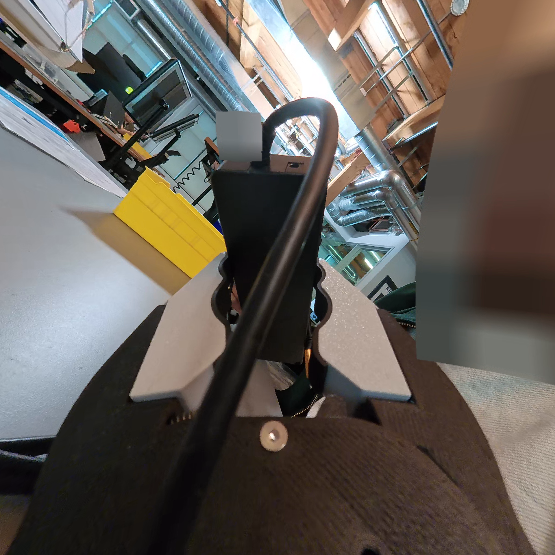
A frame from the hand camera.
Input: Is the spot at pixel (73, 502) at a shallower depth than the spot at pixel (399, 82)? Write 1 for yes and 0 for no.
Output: 1
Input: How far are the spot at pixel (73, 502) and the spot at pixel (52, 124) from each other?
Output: 88 centimetres.
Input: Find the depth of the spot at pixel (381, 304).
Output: 49 centimetres.
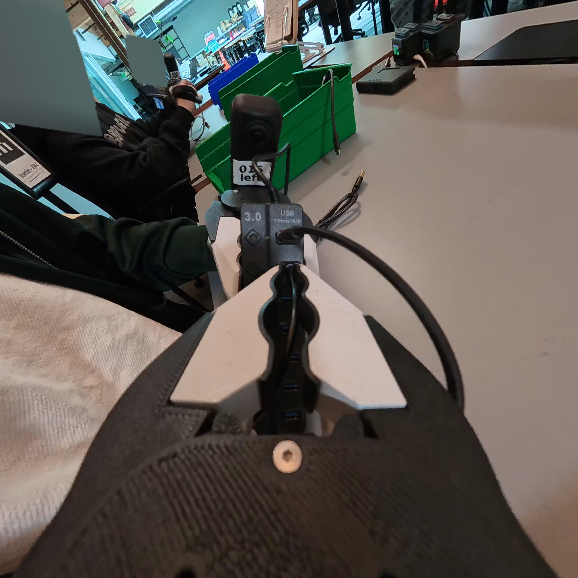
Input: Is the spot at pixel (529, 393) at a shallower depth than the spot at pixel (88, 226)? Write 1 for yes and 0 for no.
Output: 1
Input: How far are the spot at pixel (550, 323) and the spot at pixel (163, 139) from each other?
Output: 109 centimetres.
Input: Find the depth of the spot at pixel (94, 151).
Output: 76 centimetres.
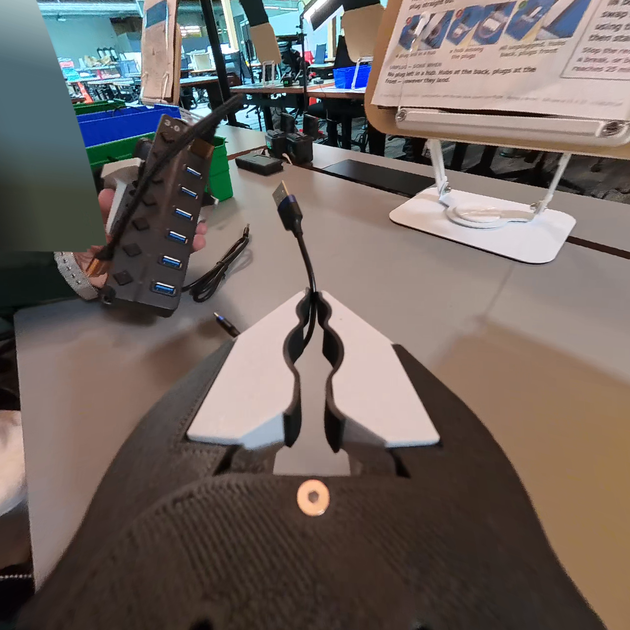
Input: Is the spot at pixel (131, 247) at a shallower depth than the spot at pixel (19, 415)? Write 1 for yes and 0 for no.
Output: 1
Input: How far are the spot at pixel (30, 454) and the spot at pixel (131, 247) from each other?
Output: 18 centimetres.
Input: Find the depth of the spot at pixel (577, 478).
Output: 17 centimetres.
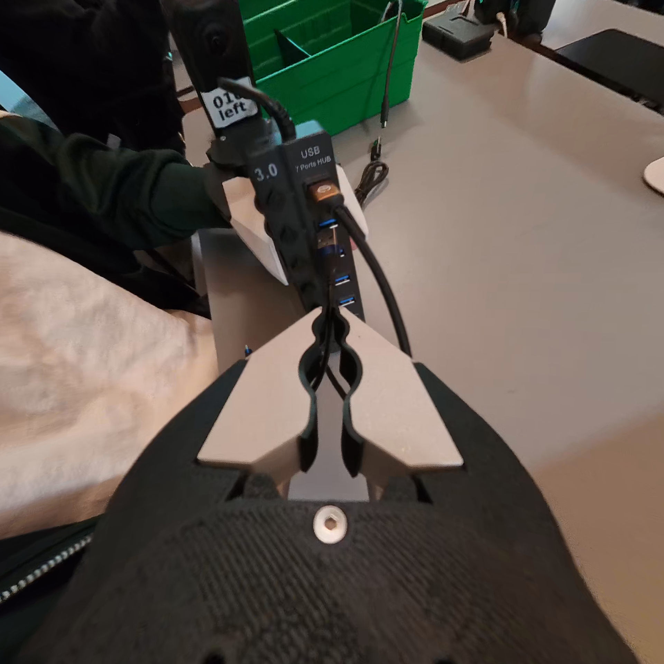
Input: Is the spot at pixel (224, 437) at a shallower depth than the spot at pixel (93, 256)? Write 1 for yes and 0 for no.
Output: 1
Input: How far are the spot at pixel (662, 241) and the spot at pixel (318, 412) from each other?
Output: 36 centimetres.
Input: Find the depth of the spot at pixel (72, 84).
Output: 68 centimetres.
